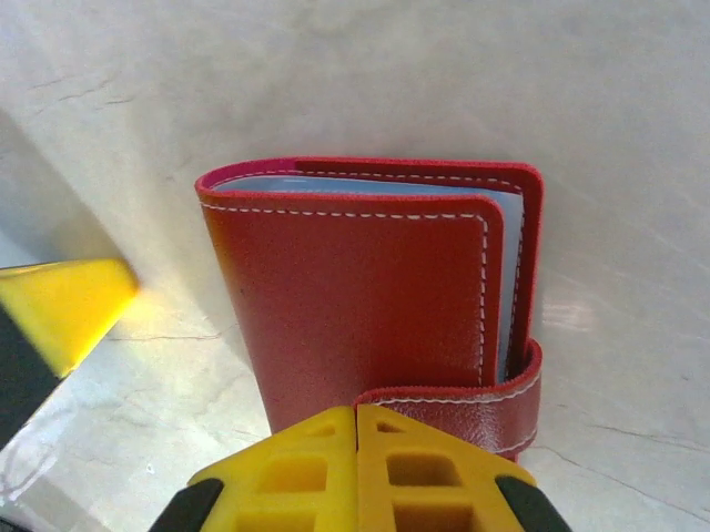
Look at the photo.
Estimate depth: the spot at pixel (283, 45). I need it in centimetres. No need to be exact.
Relative to the camera, the spot at pixel (283, 45) sits at a depth of 10 centimeters.
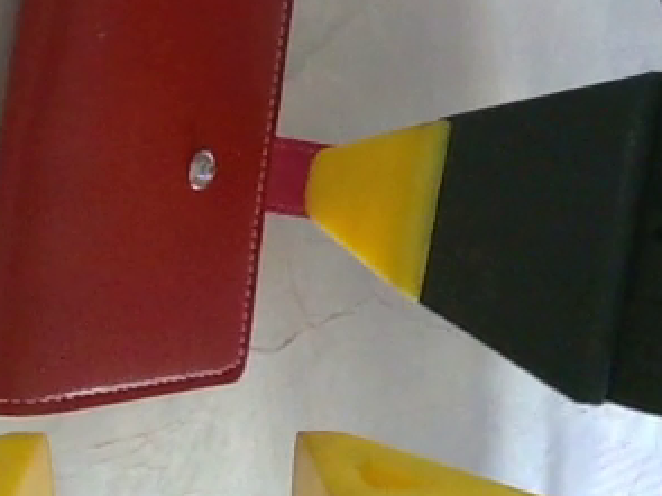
Estimate depth: the spot at pixel (620, 348). I need it in centimetres. No need to be exact.
Relative to the camera, the spot at pixel (620, 348) sits at a depth of 17 centimeters.
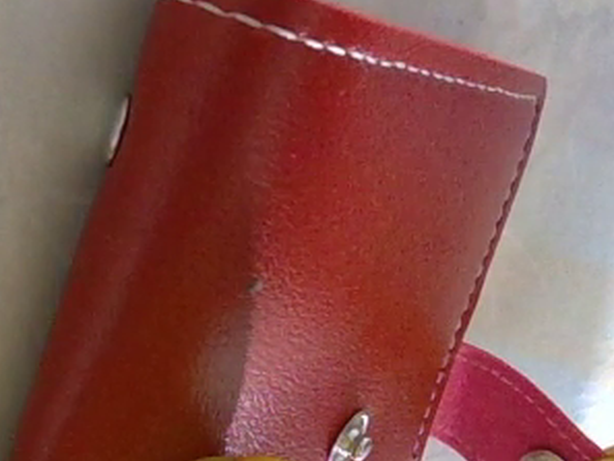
Estimate depth: the spot at pixel (327, 156). I need it in centimetres. No need to be exact.
Relative to the camera, the spot at pixel (327, 156) sits at a depth of 8 centimeters.
